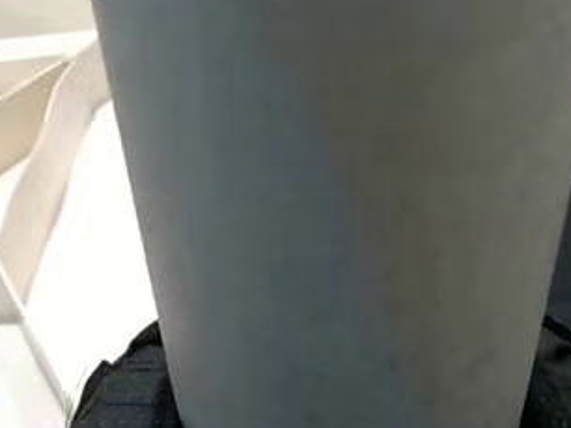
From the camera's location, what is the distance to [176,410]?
0.241ft

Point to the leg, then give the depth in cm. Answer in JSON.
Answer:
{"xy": [353, 197], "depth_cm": 5.1}

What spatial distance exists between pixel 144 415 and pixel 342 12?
1.67 inches

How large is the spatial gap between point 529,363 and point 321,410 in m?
0.02

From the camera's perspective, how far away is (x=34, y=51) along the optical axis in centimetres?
47.3

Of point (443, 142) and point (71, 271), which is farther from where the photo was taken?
point (71, 271)

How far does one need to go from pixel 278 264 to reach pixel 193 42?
0.02m

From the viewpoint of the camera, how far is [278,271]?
0.05 m

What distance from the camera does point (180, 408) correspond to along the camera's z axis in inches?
2.75

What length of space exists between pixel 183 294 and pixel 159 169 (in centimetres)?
1.0

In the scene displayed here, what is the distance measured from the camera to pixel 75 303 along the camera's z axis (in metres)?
0.31

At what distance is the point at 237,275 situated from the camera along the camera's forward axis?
56 mm

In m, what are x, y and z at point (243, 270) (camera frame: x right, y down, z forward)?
(-0.003, 0.004, 0.055)

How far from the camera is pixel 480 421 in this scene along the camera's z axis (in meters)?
0.06

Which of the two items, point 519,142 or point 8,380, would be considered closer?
point 519,142

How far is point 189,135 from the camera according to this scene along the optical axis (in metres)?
0.05

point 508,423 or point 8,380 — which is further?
point 8,380

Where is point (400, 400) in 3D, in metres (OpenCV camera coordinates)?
(0.009, 0.015, 0.058)
